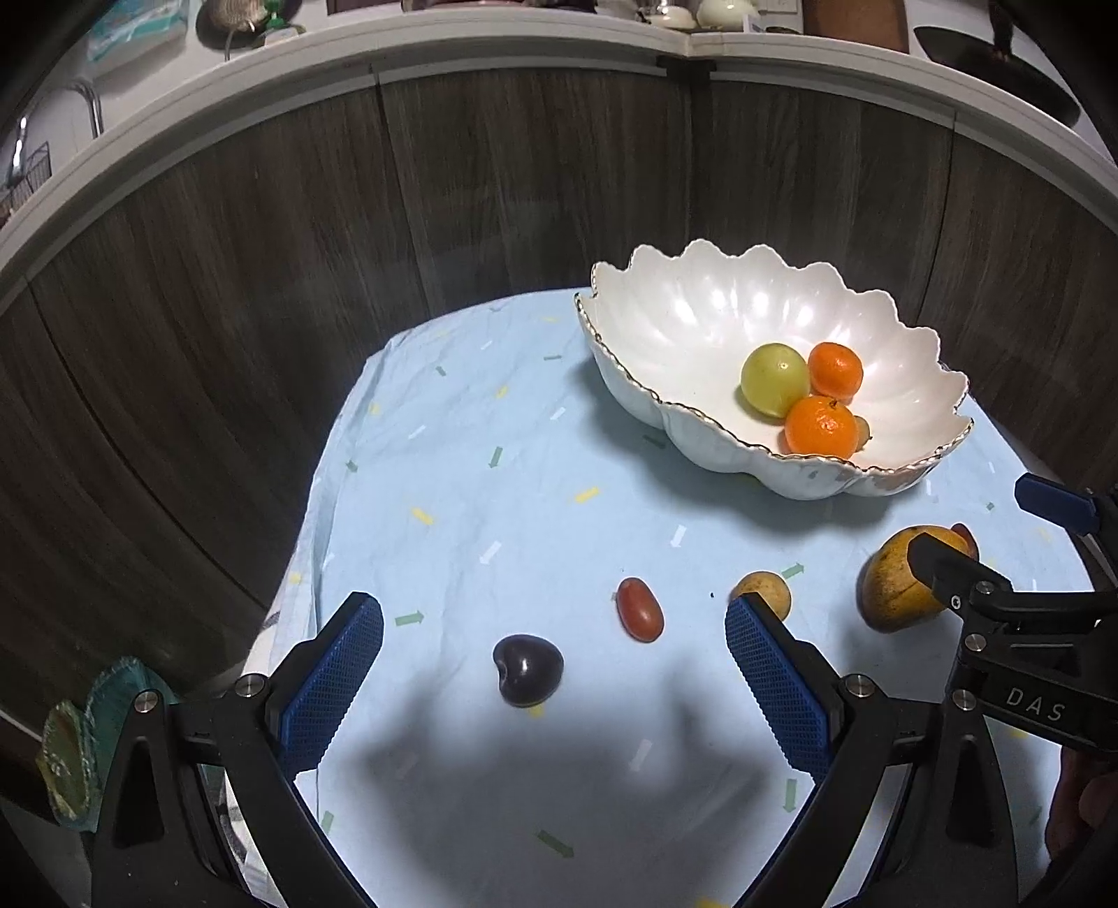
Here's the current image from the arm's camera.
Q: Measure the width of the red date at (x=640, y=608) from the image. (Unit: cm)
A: 1.9 centimetres
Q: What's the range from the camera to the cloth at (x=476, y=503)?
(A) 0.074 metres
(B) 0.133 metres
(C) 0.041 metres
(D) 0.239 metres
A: (D) 0.239 metres
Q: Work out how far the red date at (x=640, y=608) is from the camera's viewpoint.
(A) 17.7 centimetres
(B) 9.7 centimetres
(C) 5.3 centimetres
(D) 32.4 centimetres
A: (A) 17.7 centimetres
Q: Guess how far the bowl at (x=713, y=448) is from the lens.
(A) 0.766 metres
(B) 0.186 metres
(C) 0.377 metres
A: (B) 0.186 metres
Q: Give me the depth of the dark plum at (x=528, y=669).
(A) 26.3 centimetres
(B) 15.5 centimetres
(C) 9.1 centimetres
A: (B) 15.5 centimetres
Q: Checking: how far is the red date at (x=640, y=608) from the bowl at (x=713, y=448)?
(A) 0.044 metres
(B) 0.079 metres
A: (B) 0.079 metres
